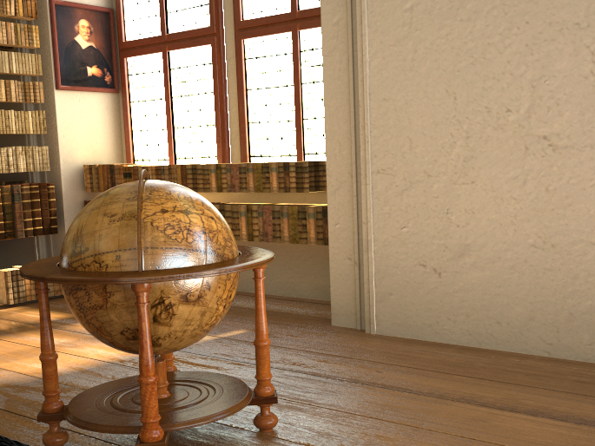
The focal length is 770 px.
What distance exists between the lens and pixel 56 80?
8.97m

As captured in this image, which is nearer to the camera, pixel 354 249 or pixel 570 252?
pixel 570 252

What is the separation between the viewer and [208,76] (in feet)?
28.4

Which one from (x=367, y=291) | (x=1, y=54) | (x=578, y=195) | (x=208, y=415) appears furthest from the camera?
(x=1, y=54)

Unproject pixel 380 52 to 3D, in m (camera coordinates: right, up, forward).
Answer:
(0.65, 1.33, 6.08)

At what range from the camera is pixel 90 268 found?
3657 millimetres

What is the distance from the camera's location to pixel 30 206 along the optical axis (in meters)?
8.70

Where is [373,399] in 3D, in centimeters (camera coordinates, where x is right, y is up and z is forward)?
(46, -108, 462)

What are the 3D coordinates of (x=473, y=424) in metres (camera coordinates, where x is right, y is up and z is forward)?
(0.96, -1.10, 4.11)

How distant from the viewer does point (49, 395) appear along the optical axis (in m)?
4.02

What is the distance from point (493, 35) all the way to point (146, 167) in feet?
14.2

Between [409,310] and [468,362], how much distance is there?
34.1 inches

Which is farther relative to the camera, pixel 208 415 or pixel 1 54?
pixel 1 54

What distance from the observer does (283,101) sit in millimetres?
8012

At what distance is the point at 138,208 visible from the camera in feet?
12.0

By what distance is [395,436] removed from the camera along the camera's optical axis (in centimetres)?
400

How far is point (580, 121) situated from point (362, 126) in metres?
1.78

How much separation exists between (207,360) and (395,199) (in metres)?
1.93

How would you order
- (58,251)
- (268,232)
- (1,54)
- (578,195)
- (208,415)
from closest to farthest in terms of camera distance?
(208,415)
(578,195)
(268,232)
(1,54)
(58,251)

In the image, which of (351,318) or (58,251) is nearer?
(351,318)

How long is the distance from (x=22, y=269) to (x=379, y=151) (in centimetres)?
317

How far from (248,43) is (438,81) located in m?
3.04

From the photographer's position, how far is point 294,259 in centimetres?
813
